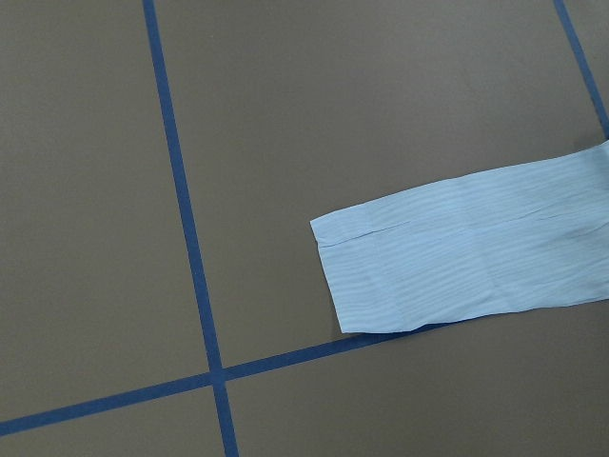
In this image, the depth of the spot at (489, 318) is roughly 37.3 centimeters.
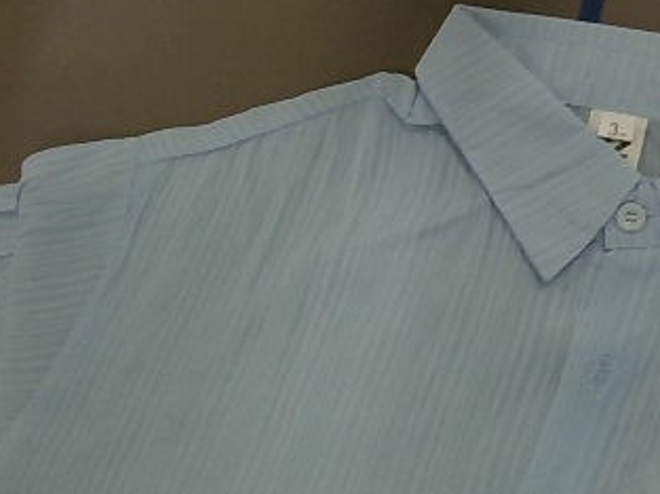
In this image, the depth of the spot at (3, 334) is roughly 52.0 centimeters.
